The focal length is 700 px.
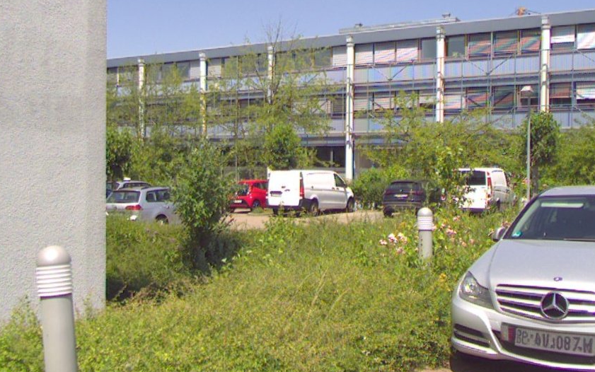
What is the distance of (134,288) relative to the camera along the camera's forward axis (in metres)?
15.3

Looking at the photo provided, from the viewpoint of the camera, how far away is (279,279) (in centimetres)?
692

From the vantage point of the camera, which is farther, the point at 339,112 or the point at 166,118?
the point at 166,118

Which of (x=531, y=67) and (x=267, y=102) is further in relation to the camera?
(x=267, y=102)

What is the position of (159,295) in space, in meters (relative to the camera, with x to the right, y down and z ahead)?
(-2.83, 2.15, 14.23)

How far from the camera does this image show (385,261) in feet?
26.6

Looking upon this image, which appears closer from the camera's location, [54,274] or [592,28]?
[54,274]

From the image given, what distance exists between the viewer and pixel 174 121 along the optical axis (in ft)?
175

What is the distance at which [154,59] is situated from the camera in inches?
1885

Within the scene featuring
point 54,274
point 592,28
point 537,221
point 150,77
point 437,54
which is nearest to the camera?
point 537,221

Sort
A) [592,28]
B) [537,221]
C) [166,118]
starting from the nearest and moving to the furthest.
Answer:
[537,221] < [592,28] < [166,118]

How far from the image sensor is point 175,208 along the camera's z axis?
1509cm

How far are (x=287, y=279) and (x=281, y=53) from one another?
3471 centimetres

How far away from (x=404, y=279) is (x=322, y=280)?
86 cm

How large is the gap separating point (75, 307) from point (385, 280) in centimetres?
1108

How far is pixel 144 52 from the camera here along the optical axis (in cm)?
5424

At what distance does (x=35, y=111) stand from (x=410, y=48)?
3839 cm

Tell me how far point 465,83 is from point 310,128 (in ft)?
32.6

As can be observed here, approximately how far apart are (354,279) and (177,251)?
9.48m

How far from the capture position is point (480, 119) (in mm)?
35332

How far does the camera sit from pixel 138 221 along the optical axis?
1799 centimetres

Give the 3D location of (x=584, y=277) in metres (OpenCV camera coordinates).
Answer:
(1.98, 0.61, 5.00)

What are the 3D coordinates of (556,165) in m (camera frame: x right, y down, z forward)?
(10.97, -0.85, 30.63)
